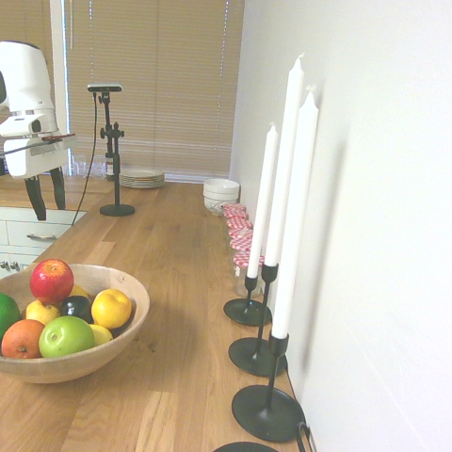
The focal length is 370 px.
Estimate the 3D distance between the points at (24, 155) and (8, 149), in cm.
3.4
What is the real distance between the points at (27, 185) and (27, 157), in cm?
6.5
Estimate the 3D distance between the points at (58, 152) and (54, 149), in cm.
2.1
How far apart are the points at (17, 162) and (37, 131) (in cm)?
7.3
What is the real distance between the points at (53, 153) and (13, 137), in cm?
11.0
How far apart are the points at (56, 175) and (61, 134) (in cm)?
9.6
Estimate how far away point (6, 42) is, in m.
0.691
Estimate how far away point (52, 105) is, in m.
0.749
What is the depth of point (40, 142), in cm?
75.1
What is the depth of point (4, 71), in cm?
70.2
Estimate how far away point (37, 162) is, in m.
0.734
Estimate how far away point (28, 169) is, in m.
0.703
